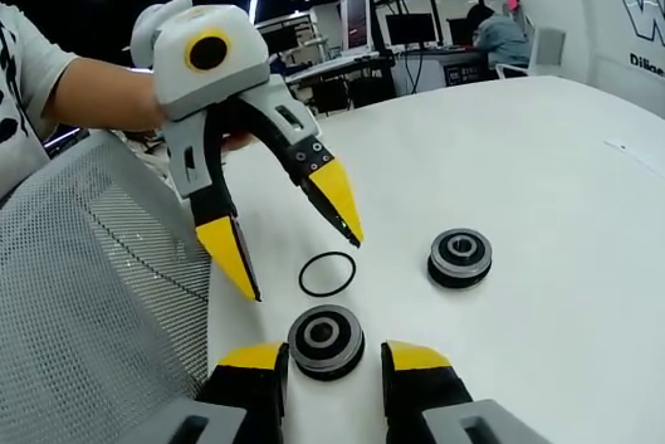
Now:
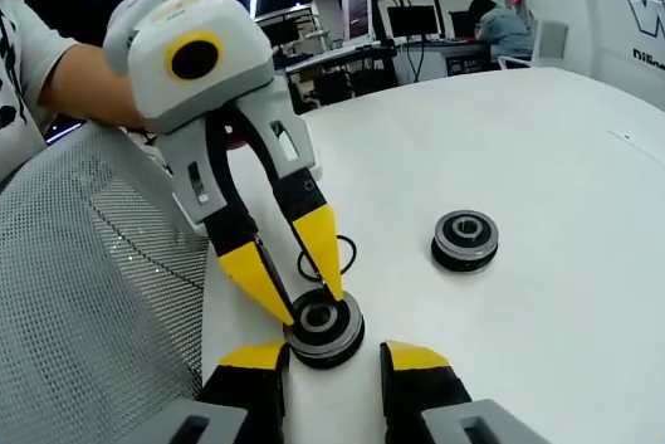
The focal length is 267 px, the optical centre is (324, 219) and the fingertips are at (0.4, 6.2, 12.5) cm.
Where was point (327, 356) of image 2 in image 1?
[329, 370]
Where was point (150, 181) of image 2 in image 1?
[150, 191]
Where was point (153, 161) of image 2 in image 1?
[153, 171]
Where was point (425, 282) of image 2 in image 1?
[422, 298]
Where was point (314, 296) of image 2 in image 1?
[318, 313]
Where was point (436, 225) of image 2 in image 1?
[432, 244]
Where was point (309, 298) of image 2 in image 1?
[313, 315]
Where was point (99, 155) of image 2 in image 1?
[101, 166]
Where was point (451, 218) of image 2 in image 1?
[447, 236]
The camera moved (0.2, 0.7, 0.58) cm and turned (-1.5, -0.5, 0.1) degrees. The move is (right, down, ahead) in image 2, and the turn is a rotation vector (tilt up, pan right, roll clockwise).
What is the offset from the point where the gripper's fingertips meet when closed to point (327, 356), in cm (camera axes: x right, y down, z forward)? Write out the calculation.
Same point in image 1: (329, 370)
Lens distortion: too large to triangulate
Estimated depth ~ 11.3 cm
Right of the camera ~ 0.2 cm
Down from the camera ~ 6.4 cm
From the fingertips = (right, down, depth) - fingertips = (0.2, 6.4, 11.3) - (0.4, 6.2, 12.5) = (-0.2, 0.2, -1.2) cm
Between the fingers? yes
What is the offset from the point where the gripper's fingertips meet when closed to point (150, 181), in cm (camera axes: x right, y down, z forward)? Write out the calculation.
Same point in image 1: (150, 191)
Lens distortion: too large to triangulate
Estimated depth ~ 23.9 cm
Right of the camera ~ -18.6 cm
Down from the camera ~ -4.0 cm
From the fingertips = (right, down, depth) - fingertips = (-18.6, -4.0, 23.9) - (0.4, 6.2, 12.5) = (-19.0, -10.2, 11.4) cm
Between the fingers? no
